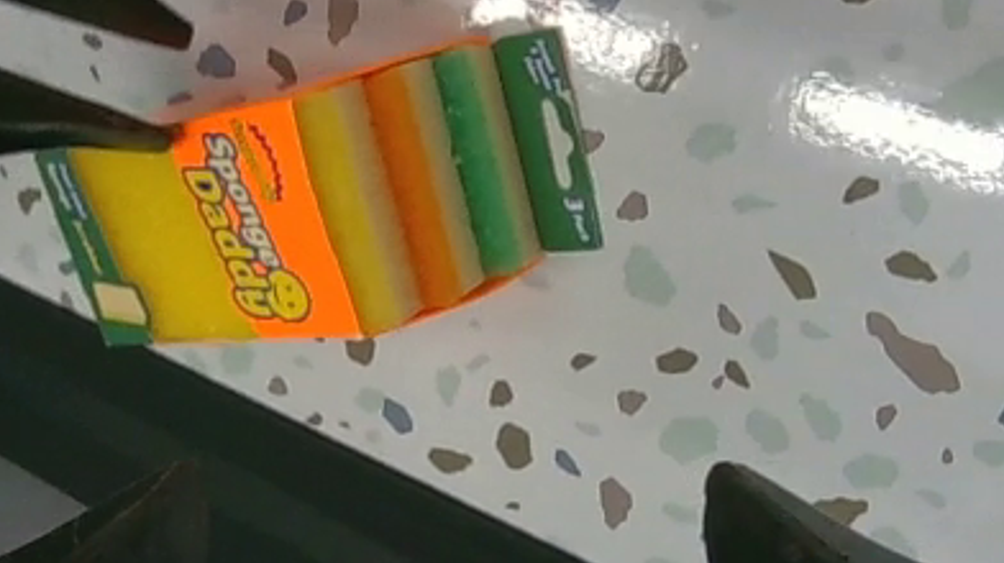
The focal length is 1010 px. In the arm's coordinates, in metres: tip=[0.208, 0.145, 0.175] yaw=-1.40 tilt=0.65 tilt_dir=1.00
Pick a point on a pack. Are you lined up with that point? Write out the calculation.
Pack: pixel (300, 216)
Where the gripper would land if lowered straight down: (750, 183)
Offset right in the picture ≈ -0.106 m
Offset up in the picture ≈ -0.006 m
Picture right, in the arm's axes = (cos(yaw), sin(yaw)) = (cos(-1.40), sin(-1.40)) = (0.170, -0.985)
Picture up, in the arm's axes = (-sin(yaw), cos(yaw)) = (0.985, 0.170)
Move = offset right × picture right + offset up × picture up = -0.106 × (0.170, -0.985) + (-0.006) × (0.985, 0.170) = (-0.024, 0.103) m
Goal = tip + move = (0.208, 0.145) + (-0.024, 0.103) = (0.184, 0.248) m
Length of the move = √((-0.024)² + 0.103²) = 0.106 m
Lined up (within 0.02 m)? 0.106 ≥ 0.02, so no
